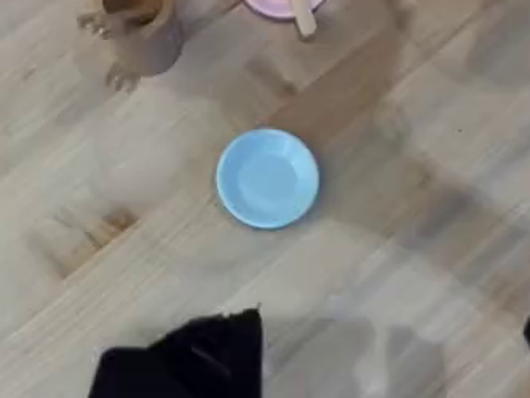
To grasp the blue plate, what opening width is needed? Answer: Width-wise, the blue plate comes in at 7.8 cm.
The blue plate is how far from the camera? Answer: From where the picture was taken, the blue plate is about 45.4 cm away.
